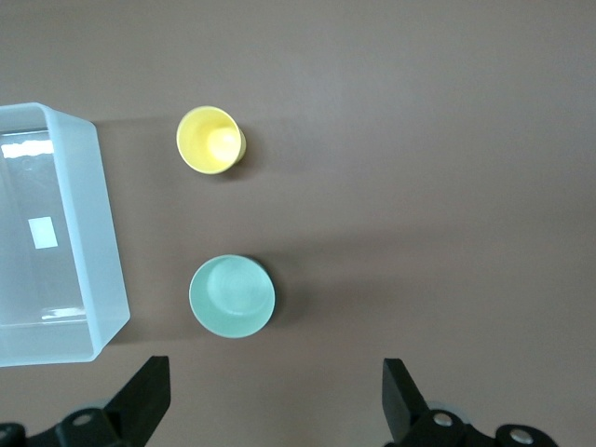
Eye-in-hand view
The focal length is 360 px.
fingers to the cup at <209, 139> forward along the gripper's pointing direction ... 35.3 centimetres
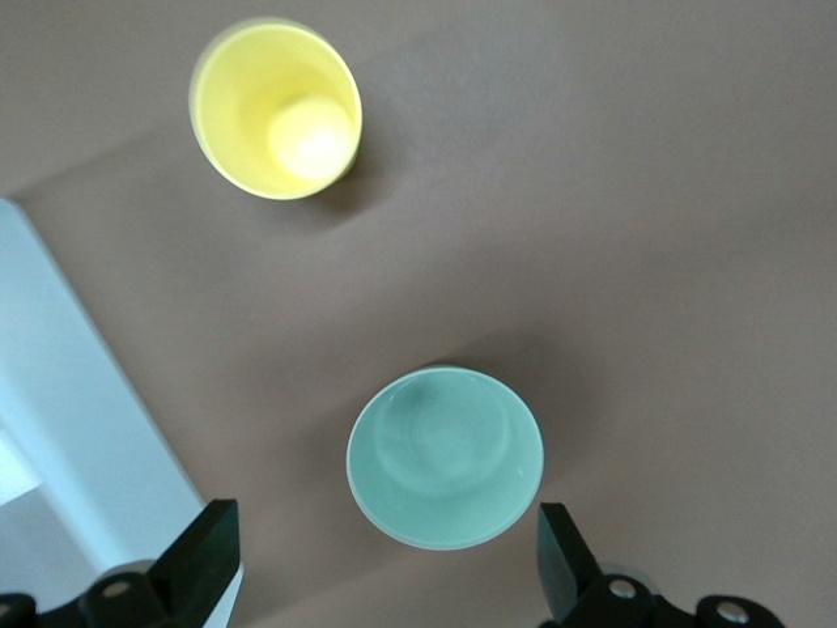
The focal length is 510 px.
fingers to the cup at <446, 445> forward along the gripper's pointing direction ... 18.6 centimetres
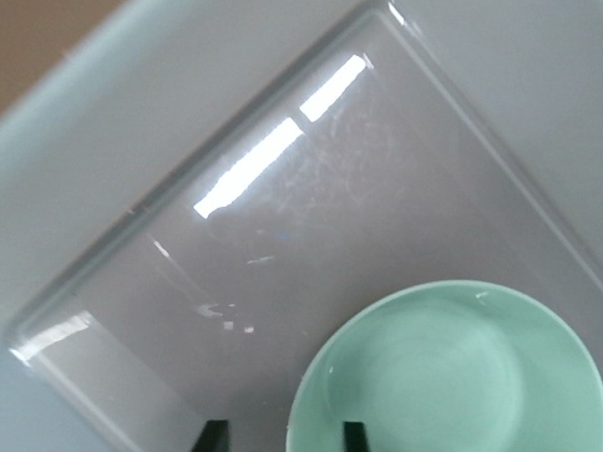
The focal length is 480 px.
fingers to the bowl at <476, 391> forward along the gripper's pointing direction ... 5.8 centimetres
